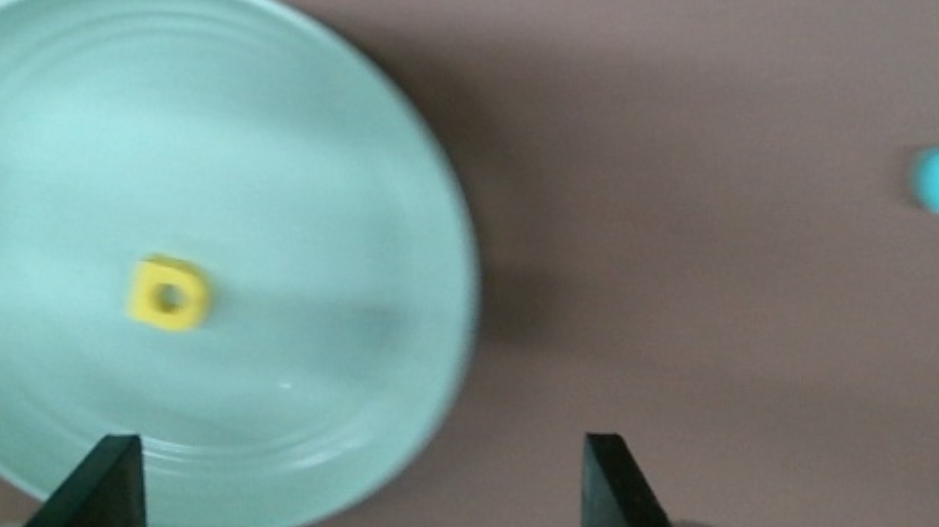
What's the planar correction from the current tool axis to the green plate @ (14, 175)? Lining up the fingers on the green plate @ (14, 175) means moving them 124 millimetres left and 50 millimetres up.
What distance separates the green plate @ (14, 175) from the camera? In camera coordinates, the green plate @ (14, 175) has a depth of 255 millimetres.
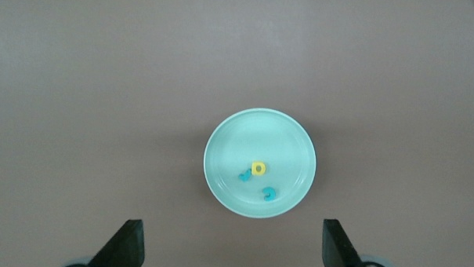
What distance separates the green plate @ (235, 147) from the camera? In camera coordinates, the green plate @ (235, 147) has a depth of 552 millimetres.
